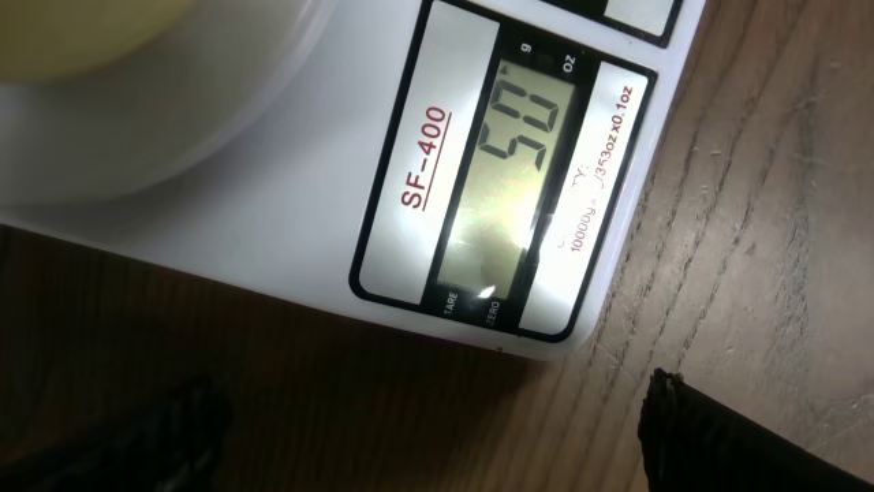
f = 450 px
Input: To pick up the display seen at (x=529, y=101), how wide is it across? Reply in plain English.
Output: roughly 0.7 inches
